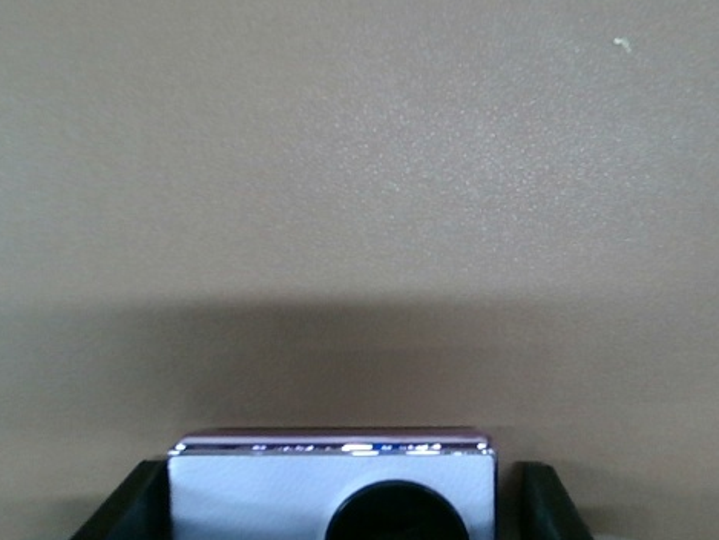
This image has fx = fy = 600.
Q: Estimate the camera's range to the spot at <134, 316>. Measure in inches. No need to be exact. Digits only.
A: 6
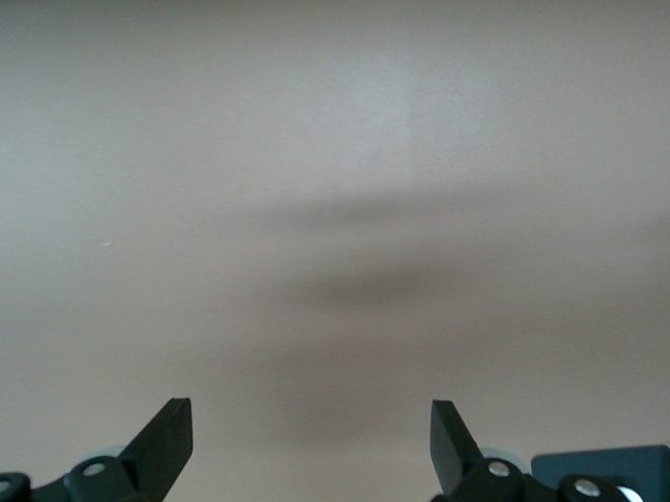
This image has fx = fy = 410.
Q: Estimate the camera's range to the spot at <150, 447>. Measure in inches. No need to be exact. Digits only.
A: 5
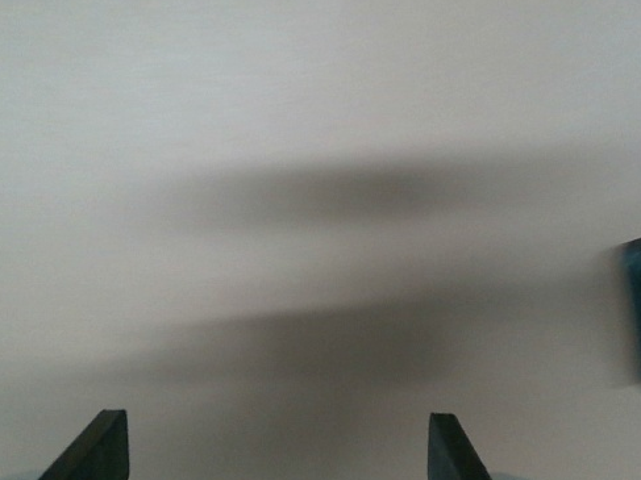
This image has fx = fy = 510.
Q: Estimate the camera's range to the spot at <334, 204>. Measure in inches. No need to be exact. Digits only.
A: 10
